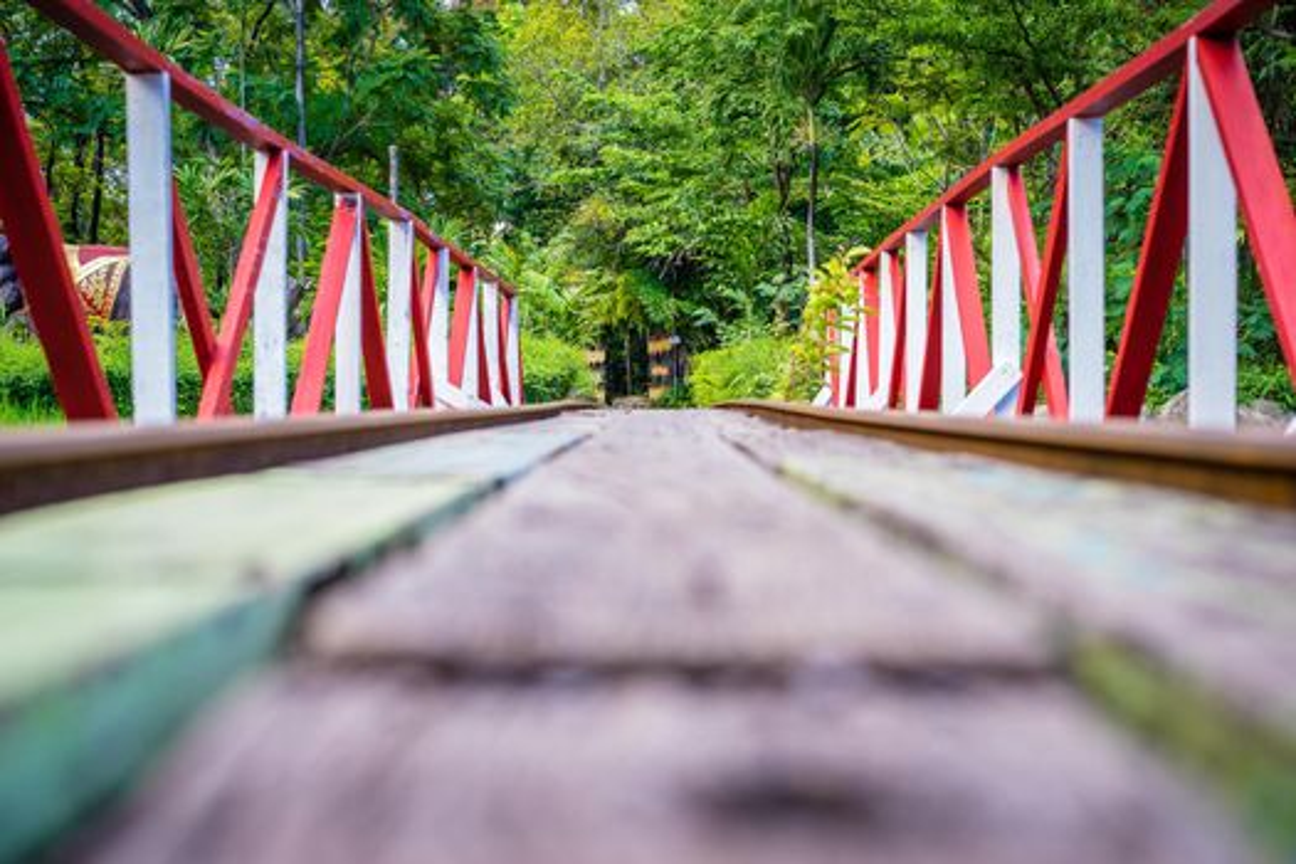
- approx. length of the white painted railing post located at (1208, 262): 1.06m
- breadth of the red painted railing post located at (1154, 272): 0.11m
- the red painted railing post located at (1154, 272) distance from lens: 3.57m
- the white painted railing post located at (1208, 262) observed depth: 3.29m
